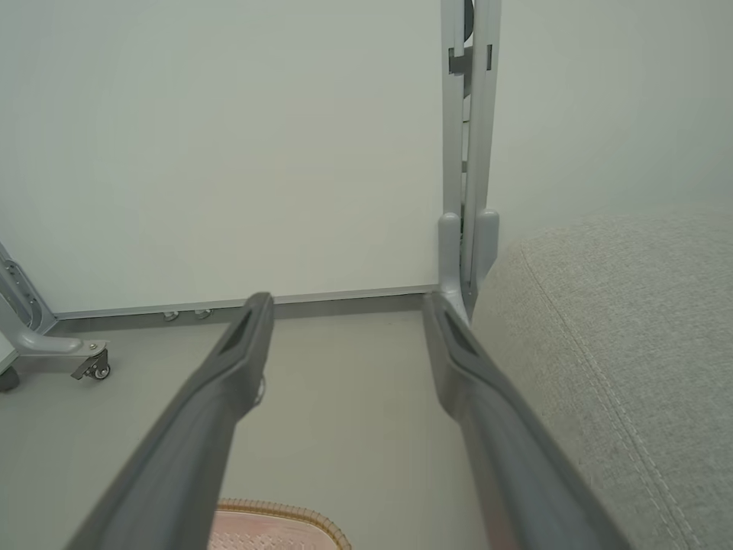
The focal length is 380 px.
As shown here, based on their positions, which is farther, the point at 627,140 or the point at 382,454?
the point at 627,140

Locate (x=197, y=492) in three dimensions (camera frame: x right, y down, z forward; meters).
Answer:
(-0.029, 0.037, 0.061)

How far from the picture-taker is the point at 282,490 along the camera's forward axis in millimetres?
539

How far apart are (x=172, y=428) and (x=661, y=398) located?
0.885 feet

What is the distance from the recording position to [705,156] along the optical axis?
0.646 metres

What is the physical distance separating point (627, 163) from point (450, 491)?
1.956 ft

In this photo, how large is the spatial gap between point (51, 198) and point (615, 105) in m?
1.033

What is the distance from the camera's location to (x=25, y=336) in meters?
0.730

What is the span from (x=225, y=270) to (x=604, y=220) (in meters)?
0.666

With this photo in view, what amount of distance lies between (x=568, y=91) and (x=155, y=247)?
0.803 m

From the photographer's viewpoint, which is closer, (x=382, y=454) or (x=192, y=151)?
(x=382, y=454)

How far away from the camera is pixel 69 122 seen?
0.612 m

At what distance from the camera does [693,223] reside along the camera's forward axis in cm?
35.2

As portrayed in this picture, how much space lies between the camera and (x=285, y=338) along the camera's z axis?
814 millimetres

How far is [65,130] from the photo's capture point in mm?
619

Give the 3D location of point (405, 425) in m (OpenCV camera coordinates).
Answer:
(0.062, 0.243, 0.615)

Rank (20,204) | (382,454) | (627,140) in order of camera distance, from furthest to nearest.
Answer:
(20,204) → (627,140) → (382,454)

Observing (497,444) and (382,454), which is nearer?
(497,444)

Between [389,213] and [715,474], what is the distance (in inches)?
22.73

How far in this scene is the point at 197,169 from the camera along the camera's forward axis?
0.662 metres

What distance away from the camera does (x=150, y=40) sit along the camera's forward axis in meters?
0.550

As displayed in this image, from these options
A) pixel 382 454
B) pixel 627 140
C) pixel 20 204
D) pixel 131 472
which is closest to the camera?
pixel 131 472

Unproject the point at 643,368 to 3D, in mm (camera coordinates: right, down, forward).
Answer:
(175, 60, 249)
